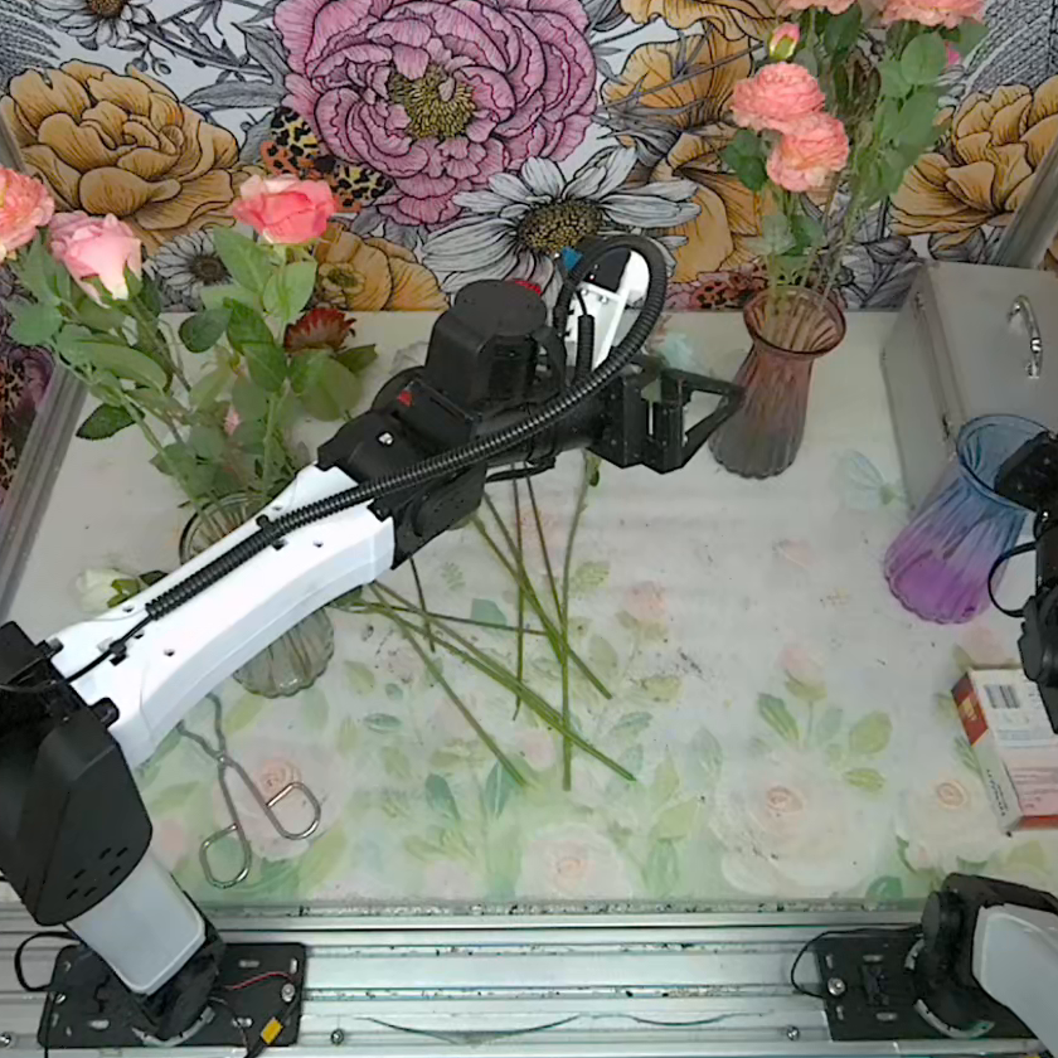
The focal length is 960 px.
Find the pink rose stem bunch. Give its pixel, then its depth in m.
(74, 277), 0.666 m
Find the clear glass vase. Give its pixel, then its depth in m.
(295, 665), 0.902 m
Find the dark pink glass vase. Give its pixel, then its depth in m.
(785, 326), 0.982 m
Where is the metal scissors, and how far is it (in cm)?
(224, 860), 82.5 cm
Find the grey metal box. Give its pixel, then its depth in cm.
(952, 350), 99.5 cm
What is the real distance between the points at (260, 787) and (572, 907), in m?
0.294
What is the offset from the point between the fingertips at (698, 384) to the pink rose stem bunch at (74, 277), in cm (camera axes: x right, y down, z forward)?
-44.2, -7.4, -4.0
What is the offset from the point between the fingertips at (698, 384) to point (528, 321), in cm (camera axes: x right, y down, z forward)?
-13.1, -3.4, -14.7
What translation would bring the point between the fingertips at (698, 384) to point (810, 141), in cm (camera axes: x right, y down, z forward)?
12.0, -21.0, 11.3
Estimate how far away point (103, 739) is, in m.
0.423
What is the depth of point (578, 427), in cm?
63.4
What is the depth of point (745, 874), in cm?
81.4
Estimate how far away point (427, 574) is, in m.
1.000
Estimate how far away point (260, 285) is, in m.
0.757
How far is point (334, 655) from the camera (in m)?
0.932
